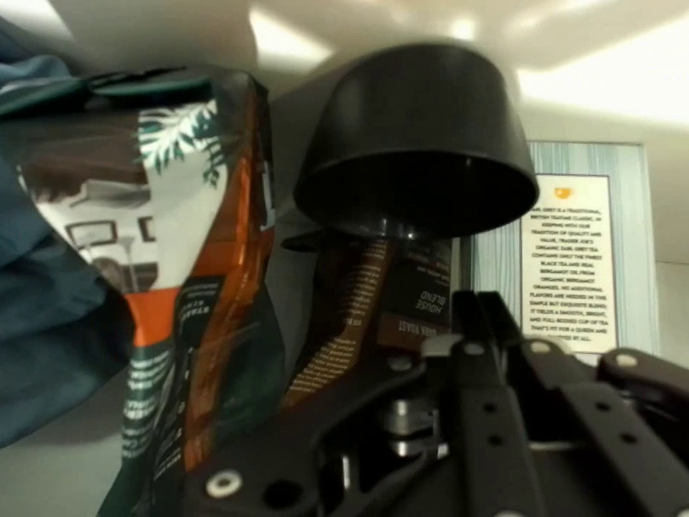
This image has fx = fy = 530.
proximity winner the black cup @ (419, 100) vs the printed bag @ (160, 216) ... The printed bag.
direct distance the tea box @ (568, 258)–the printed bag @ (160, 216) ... 16.9cm.
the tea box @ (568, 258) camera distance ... 22.3cm.
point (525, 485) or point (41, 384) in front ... Point (525, 485).
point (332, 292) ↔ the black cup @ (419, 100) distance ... 14.4cm.
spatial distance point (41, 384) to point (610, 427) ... 21.8cm.
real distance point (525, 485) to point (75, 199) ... 11.6cm.
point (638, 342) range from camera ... 21.2cm.
